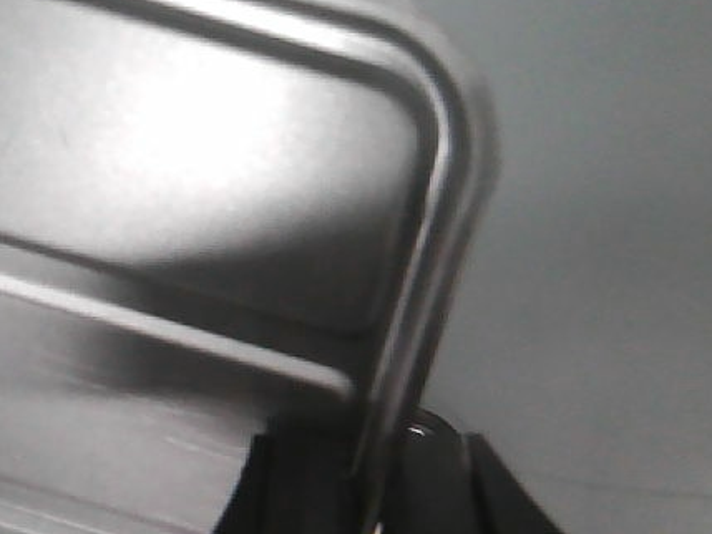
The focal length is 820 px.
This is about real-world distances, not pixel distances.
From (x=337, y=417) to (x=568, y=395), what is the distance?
944mm

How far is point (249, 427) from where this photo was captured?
119 millimetres

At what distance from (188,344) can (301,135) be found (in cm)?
3.4

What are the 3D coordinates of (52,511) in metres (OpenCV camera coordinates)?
(-0.051, 0.042, 0.140)

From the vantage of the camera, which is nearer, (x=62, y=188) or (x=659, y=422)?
(x=62, y=188)

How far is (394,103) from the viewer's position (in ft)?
0.35

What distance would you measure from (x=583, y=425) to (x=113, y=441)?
0.95 meters

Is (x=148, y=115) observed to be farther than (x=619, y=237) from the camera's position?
No

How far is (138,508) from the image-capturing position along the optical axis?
137 millimetres

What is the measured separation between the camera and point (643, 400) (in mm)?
1005

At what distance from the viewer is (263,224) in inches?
4.49

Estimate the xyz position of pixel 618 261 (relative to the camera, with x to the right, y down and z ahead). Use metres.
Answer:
(0.317, -0.007, 0.997)

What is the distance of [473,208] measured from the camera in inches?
4.20

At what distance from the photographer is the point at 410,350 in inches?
4.34

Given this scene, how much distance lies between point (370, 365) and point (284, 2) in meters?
0.05

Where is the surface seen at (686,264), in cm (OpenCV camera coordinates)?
(39.8, -0.3, 99.6)

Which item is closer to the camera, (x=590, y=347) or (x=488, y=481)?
(x=488, y=481)

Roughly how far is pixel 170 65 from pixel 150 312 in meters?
0.04

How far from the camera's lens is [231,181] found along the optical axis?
0.372ft

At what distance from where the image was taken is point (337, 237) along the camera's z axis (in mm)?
112

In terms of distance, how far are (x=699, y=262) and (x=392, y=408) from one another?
977mm
